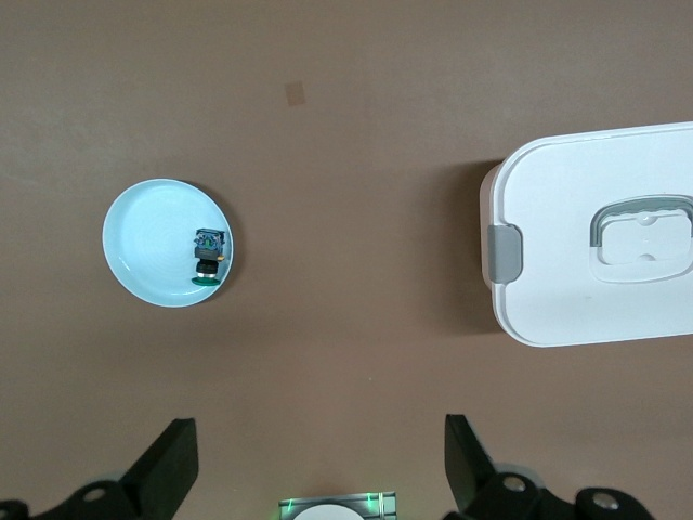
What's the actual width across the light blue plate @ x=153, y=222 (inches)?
roughly 7.3in

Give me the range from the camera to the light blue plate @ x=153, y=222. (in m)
roughly 0.604m

